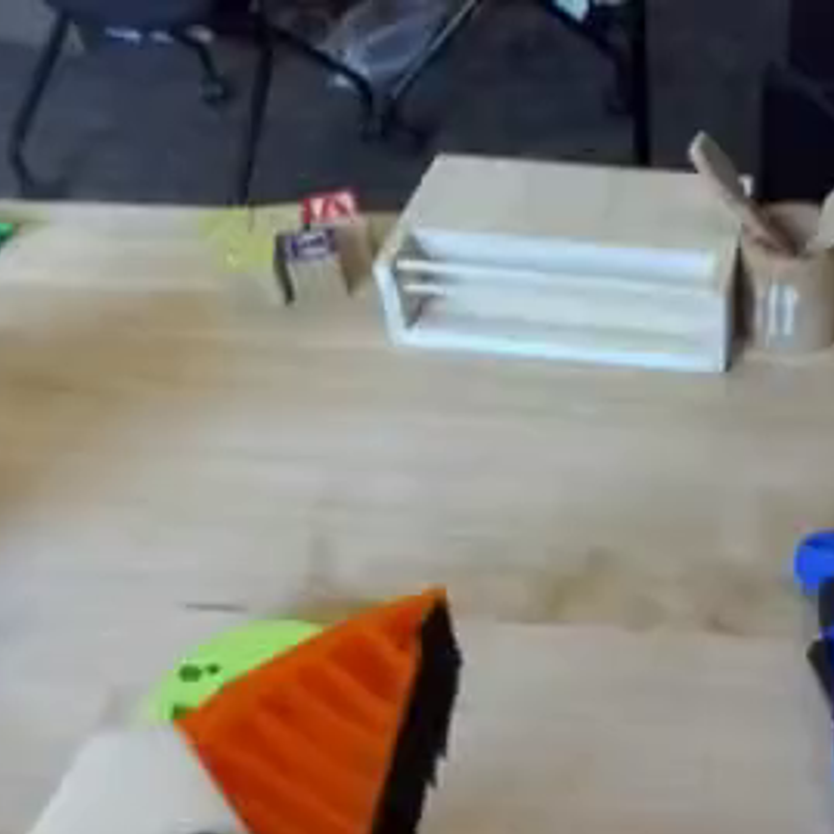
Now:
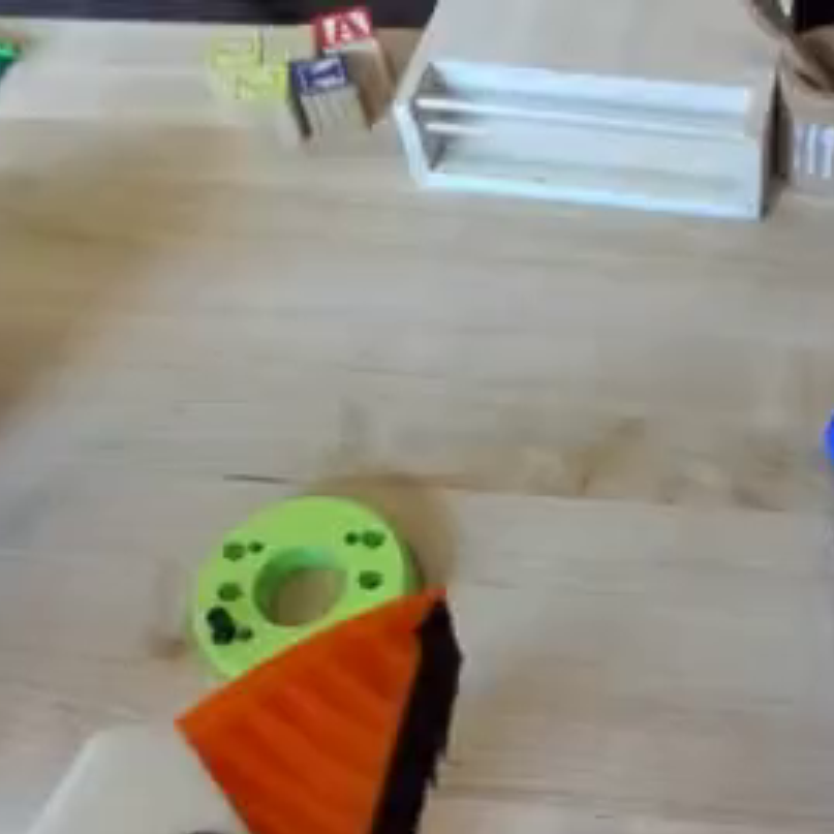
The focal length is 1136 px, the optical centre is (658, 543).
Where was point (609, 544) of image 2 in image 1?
[576, 669]
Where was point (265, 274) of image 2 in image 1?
[241, 420]
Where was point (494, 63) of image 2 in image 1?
[470, 230]
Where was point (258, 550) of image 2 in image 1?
[215, 672]
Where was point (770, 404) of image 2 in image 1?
[736, 538]
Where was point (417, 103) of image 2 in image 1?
[396, 266]
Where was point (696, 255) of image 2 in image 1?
[663, 404]
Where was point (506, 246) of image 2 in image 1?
[479, 395]
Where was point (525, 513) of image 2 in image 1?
[491, 640]
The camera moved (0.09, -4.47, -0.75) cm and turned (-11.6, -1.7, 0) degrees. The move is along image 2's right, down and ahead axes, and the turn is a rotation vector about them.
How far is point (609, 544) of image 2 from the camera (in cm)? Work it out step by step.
Same point in image 1: (576, 669)
Lens distortion: small
Without the rotation = (576, 669) rotated by (11.6, 1.7, 0) degrees = (610, 438)
Parallax in y = 438 − 544 = -106 px
Pixels from centre = 438 − 543 = -105 px
Depth = (focal length × move down − pixels from centre × move ahead) ÷ parallax = (1136 × (-4.47) − (-105) × (-0.75)) ÷ (-106) = (-5077.92 − 78.75) ÷ (-106) = -5156.67 ÷ (-106) = 48.6 cm
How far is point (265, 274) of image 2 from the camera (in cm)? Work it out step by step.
Same point in image 1: (241, 420)
Lens distortion: small
Without the rotation = (241, 420) rotated by (11.6, 1.7, 0) degrees = (262, 181)
Parallax in y = 181 − 274 = -93 px
Pixels from centre = 181 − 543 = -362 px
Depth = (focal length × move down − pixels from centre × move ahead) ÷ parallax = (1136 × (-4.47) − (-362) × (-0.75)) ÷ (-93) = (-5077.92 − 271.5) ÷ (-93) = -5349.42 ÷ (-93) = 57.5 cm
